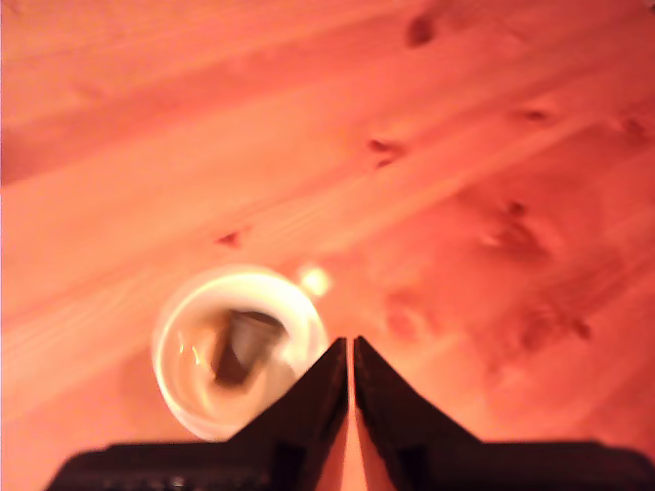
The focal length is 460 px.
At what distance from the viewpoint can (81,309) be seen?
11.44 inches

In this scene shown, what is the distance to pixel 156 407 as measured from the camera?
0.920 feet

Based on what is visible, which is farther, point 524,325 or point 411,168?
point 411,168

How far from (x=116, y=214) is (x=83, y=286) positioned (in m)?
0.053

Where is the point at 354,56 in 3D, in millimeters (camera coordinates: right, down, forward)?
(21, -171, 410)

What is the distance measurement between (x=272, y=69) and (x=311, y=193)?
11.8 centimetres

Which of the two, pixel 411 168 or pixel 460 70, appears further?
pixel 460 70

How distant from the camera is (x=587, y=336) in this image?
361 mm

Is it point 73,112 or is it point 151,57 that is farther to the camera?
point 151,57

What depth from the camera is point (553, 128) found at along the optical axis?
0.431 m

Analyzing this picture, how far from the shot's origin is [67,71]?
1.136 feet

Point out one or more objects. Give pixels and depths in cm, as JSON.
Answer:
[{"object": "round pale-rimmed ceramic mug", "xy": [173, 339], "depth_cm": 22.9}]

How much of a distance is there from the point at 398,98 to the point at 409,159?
0.198 ft

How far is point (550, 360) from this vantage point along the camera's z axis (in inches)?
13.67

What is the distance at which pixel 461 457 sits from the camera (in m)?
0.054

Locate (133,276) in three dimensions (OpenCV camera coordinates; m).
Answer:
(-0.129, 0.018, 0.304)

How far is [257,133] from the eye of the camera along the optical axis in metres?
0.362

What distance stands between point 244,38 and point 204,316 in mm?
253
